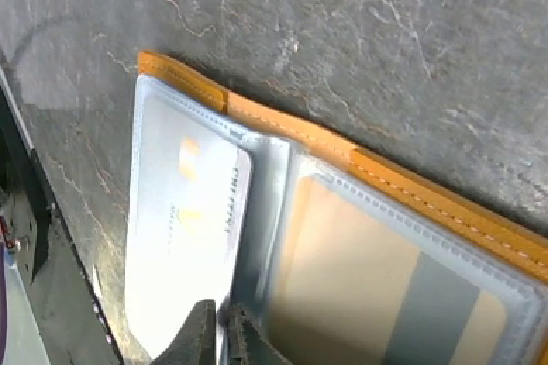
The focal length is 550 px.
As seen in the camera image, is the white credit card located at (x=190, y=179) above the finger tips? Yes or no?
Yes.
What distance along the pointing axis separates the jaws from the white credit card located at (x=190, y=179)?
About 3.2 cm.
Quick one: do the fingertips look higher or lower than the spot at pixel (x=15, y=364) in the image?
Higher.
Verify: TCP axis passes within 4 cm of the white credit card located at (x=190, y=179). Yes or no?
yes
